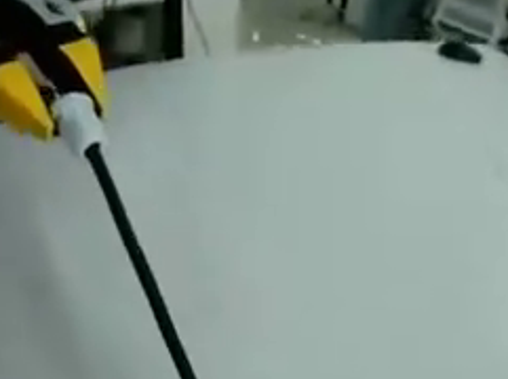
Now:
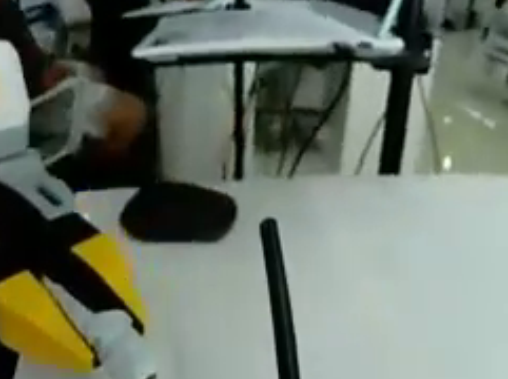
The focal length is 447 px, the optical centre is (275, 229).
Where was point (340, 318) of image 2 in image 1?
[114, 128]
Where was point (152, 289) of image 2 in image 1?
[7, 139]
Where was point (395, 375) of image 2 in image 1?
[144, 143]
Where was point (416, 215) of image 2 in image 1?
[174, 78]
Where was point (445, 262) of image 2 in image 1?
[188, 96]
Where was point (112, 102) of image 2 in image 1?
out of view
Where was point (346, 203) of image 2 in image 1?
[127, 80]
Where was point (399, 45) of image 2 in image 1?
out of view
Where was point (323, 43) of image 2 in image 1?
out of view
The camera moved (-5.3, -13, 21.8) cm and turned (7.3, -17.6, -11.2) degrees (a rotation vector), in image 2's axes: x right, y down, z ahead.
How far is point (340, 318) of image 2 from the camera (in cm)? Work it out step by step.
In image 1: (114, 128)
Lens distortion: too large to triangulate
Depth: about 29.4 cm
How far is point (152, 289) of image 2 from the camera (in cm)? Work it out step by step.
In image 1: (7, 139)
Lens distortion: too large to triangulate
Depth: about 30.9 cm
